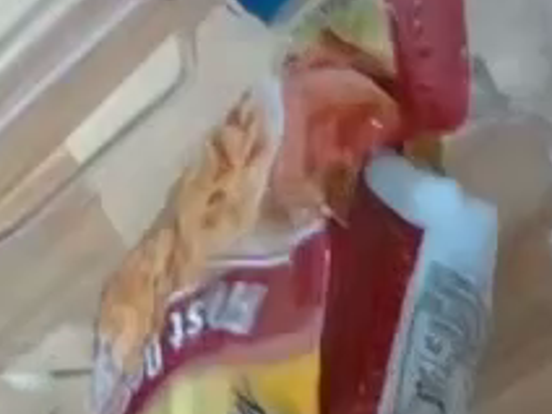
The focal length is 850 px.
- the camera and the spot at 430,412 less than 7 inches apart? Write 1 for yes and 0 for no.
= 1
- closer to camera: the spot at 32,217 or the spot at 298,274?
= spot at 298,274
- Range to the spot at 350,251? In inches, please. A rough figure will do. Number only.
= 4
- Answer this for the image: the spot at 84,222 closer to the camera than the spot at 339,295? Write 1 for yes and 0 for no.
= 0
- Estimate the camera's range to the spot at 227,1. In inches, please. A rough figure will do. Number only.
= 9
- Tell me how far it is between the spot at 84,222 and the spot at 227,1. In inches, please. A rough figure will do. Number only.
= 3
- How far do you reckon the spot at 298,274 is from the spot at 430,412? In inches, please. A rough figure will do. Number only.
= 1
